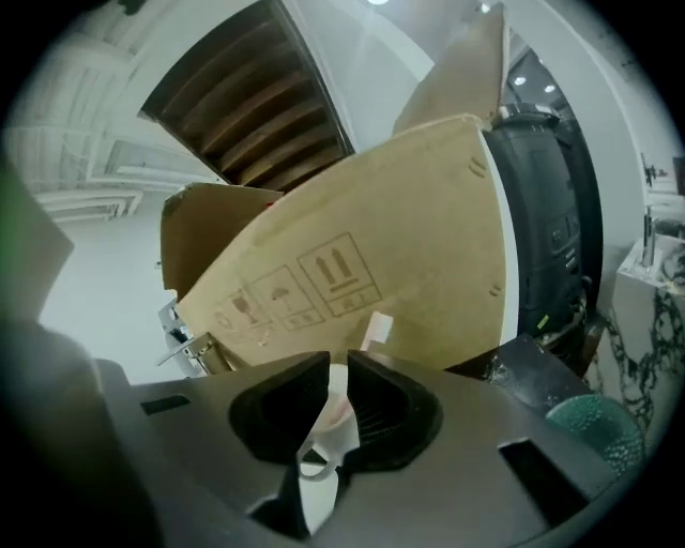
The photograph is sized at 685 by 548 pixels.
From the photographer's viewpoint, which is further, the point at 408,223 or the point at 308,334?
the point at 308,334

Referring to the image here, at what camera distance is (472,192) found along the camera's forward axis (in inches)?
3.84

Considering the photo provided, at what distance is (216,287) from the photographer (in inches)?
6.58

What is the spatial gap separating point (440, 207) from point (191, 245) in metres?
0.384

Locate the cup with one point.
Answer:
[340,411]

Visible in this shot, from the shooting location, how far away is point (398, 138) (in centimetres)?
9.1

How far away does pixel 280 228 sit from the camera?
12.5 centimetres

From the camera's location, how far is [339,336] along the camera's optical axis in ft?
0.531

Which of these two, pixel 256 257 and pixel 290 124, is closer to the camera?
pixel 256 257

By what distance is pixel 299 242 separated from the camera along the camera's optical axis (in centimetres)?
12.8

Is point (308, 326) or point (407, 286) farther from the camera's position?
point (308, 326)

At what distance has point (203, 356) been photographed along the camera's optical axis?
0.195 meters

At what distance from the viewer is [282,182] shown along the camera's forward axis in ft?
5.399

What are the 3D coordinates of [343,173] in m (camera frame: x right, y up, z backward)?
(0.002, 0.068, -0.105)

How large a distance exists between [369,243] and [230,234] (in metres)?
0.392

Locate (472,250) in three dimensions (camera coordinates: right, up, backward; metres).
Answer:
(0.113, 0.017, -0.115)

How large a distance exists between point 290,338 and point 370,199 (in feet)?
0.545
